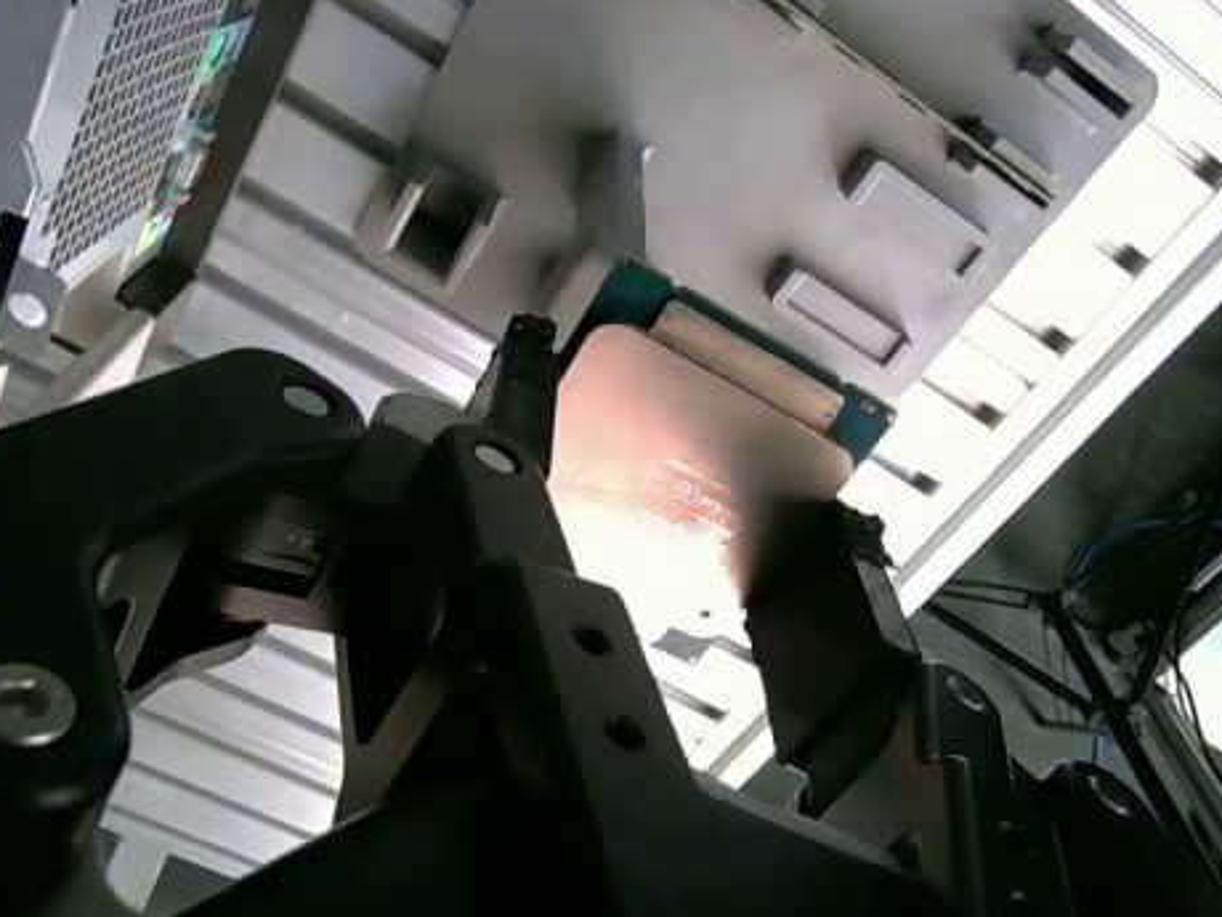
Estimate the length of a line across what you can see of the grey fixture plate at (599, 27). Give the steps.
Real span ~ 23.3 cm
Edges: (442, 71), (1084, 179)
Span in pixels = sqrt((1084 - 442)**2 + (179 - 71)**2) = 651 px
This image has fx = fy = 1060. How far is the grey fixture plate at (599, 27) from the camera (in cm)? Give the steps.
Depth = focal length * real span / span in pixels = 1060 * 23.3 / 651 = 37.9 cm
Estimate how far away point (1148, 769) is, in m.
1.145
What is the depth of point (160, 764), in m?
0.567
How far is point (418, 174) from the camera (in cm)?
35.6
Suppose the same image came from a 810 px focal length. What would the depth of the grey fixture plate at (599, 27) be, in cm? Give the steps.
Depth = focal length * real span / span in pixels = 810 * 23.3 / 651 = 29.0 cm
